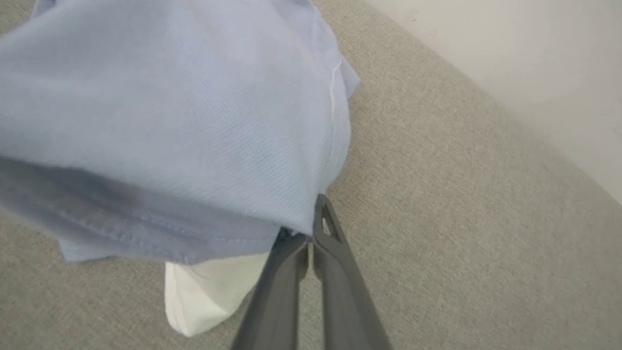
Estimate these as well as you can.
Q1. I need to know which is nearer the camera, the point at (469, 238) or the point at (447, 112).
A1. The point at (469, 238).

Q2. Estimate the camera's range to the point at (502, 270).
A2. 7.7 inches.

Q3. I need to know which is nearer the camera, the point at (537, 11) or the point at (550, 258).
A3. The point at (550, 258).

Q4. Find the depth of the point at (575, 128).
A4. 14.0 inches.

